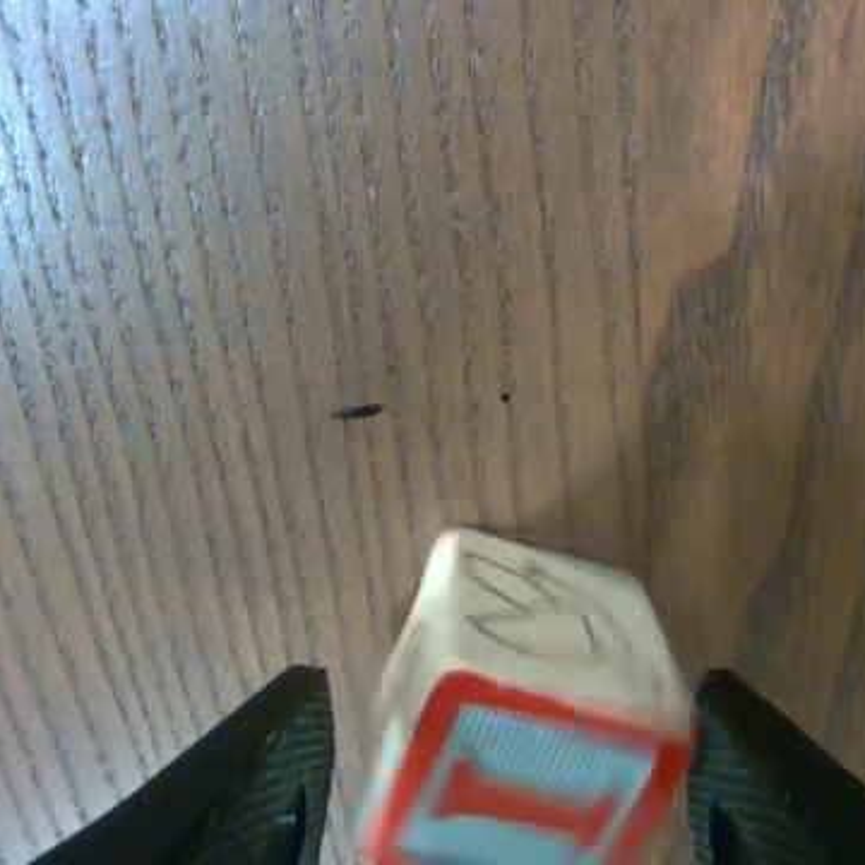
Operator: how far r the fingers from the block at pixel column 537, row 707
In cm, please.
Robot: 1.0 centimeters
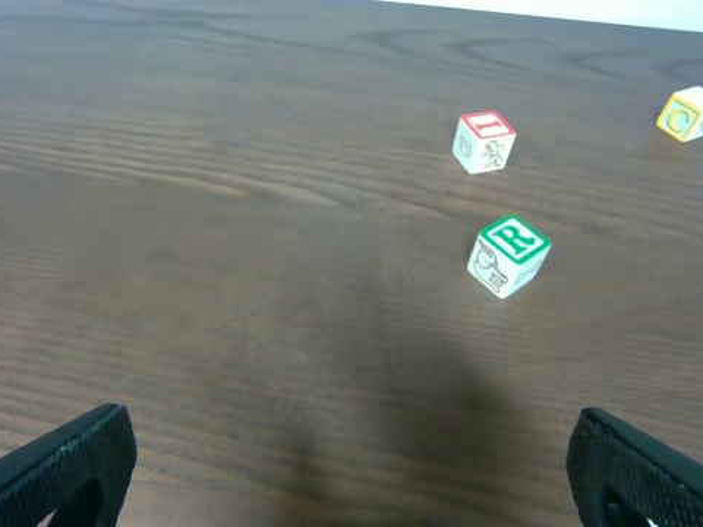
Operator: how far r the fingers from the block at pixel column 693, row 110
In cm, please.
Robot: 41.5 centimeters
